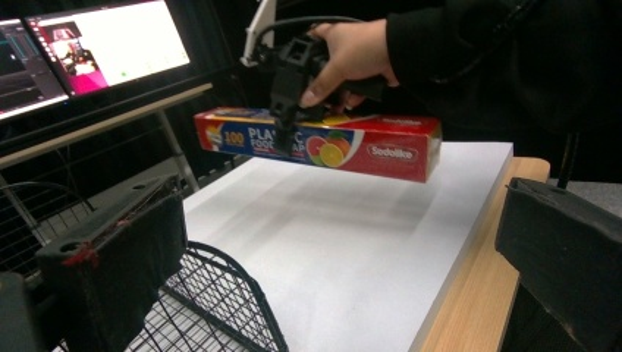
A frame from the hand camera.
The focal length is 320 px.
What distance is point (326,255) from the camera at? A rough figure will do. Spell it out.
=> Thirty-six centimetres.
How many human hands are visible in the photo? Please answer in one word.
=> One
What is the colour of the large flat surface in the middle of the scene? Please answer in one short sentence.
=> The large flat surface is white.
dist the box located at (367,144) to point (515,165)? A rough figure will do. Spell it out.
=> Twenty-eight centimetres.
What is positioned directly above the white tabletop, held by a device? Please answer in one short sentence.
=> A box of plastic food wrap is held above the white tabletop.
